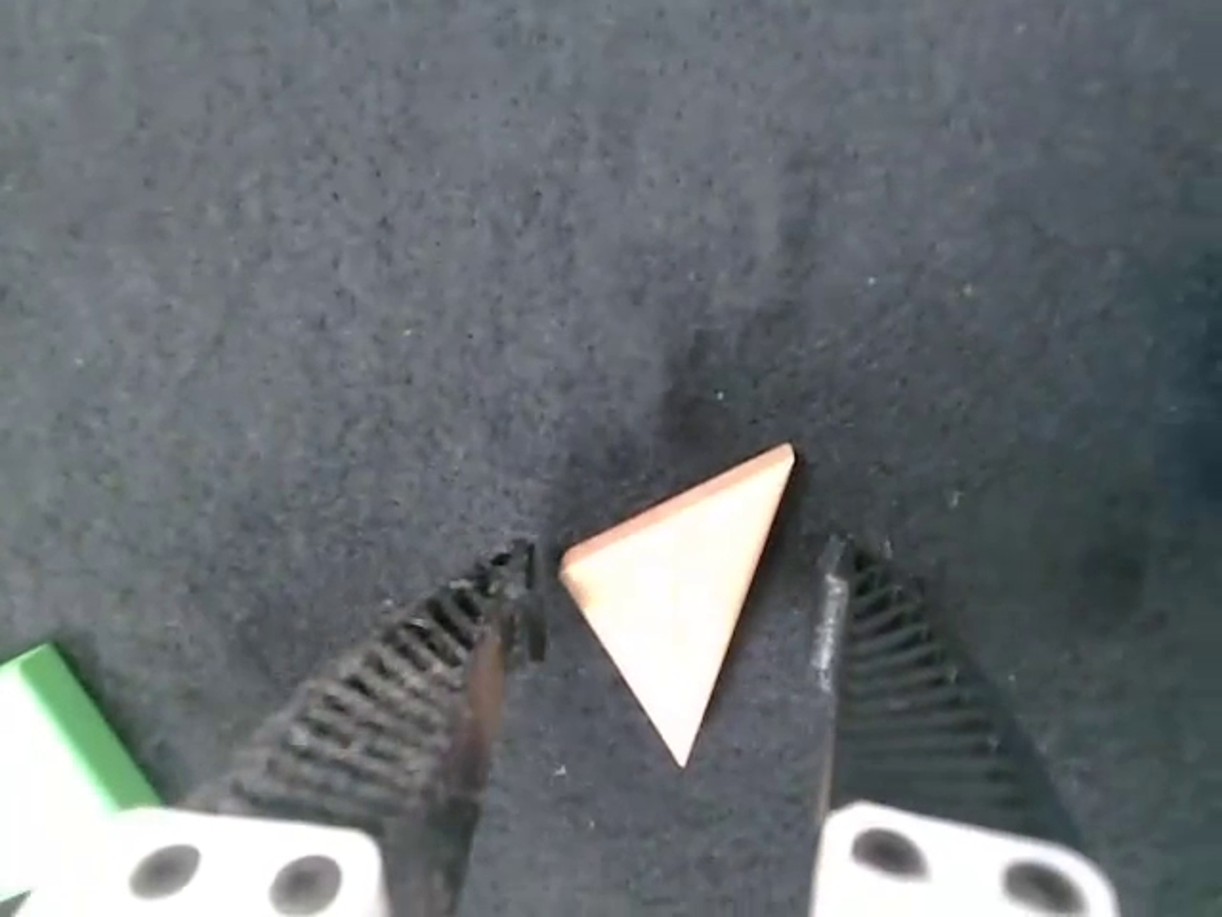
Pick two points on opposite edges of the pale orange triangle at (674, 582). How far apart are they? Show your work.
Physical size ~ 2.6 cm
Endpoints: (573, 546), (742, 607)
Size in the image = sqrt((742 - 573)**2 + (607 - 546)**2) = 180 px
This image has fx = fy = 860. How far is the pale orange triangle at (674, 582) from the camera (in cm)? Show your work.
Depth = focal length * physical size / size in the image = 860 * 2.6 / 180 = 12.4 cm
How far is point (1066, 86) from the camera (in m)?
0.102
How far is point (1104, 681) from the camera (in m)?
0.126
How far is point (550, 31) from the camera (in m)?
0.107
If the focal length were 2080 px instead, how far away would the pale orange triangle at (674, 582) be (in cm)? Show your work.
Depth = focal length * physical size / size in the image = 2080 * 2.6 / 180 = 30.0 cm
